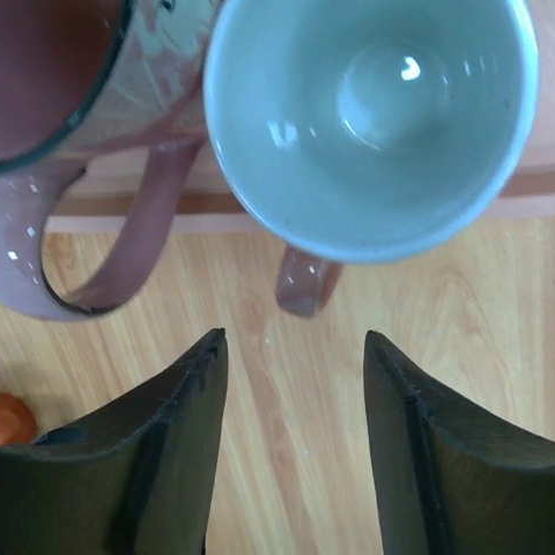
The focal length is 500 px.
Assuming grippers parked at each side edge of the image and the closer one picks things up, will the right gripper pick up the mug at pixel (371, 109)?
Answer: yes
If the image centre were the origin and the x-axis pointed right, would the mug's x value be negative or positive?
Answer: positive
